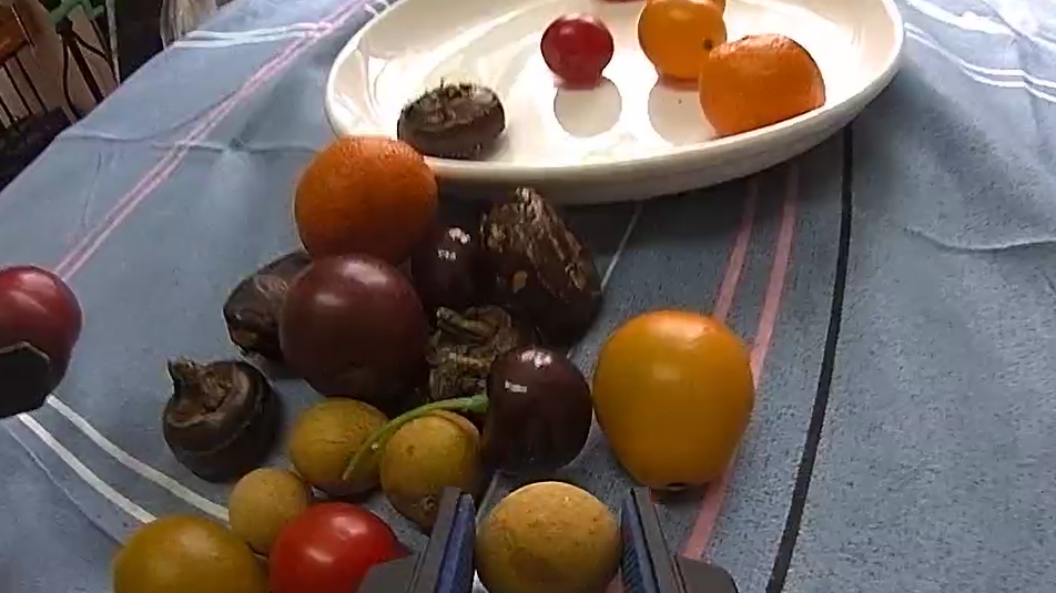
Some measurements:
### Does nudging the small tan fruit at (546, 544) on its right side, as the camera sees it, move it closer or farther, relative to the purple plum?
Closer

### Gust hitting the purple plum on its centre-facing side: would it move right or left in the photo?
Left

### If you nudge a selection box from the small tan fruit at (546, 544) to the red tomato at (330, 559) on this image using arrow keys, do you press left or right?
Left

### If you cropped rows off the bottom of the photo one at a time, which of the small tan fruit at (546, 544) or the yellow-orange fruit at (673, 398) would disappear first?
The small tan fruit

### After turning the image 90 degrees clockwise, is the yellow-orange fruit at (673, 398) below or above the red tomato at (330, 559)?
Below

